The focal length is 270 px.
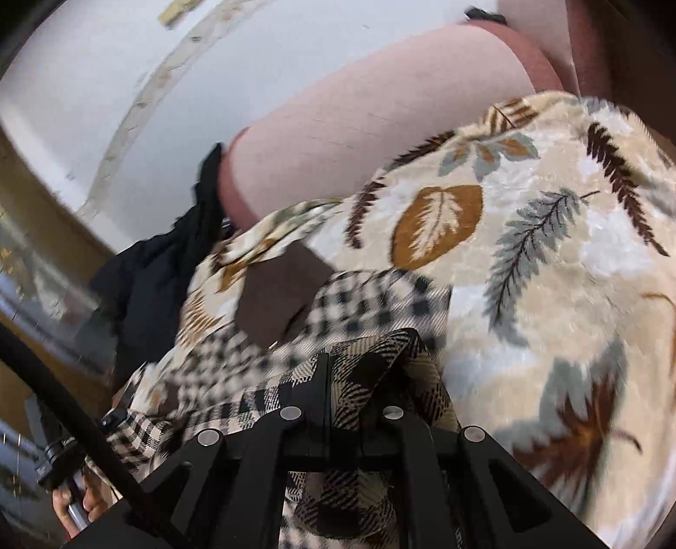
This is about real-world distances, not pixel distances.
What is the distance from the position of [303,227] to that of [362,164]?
16.5 cm

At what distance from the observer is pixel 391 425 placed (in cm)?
7.1

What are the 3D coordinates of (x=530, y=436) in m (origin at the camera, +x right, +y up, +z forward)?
(0.136, -0.110, 0.123)

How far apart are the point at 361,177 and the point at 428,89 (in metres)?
0.22

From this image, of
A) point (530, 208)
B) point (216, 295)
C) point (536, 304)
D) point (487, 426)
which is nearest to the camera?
point (487, 426)

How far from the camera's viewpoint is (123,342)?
48.4 cm

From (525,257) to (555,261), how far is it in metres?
0.03

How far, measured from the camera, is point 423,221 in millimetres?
328

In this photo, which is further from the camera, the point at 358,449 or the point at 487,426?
the point at 487,426

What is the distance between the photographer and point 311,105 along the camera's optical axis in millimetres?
446

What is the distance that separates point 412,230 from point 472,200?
0.291ft

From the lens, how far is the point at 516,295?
203mm

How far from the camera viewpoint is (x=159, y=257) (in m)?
0.54

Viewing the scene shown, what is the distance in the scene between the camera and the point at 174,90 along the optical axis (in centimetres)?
57.3

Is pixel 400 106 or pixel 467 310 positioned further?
pixel 400 106

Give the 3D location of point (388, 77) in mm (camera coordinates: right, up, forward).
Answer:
(93, 364, 383)

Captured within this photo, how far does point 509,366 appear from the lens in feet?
0.53

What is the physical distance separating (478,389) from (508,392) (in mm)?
24

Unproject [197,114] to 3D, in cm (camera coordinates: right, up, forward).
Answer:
(-43.9, 51.7, 64.5)

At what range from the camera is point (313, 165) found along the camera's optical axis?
48.7 cm

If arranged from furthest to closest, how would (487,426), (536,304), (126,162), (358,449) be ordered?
1. (126,162)
2. (536,304)
3. (487,426)
4. (358,449)

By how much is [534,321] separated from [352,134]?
1.379 feet
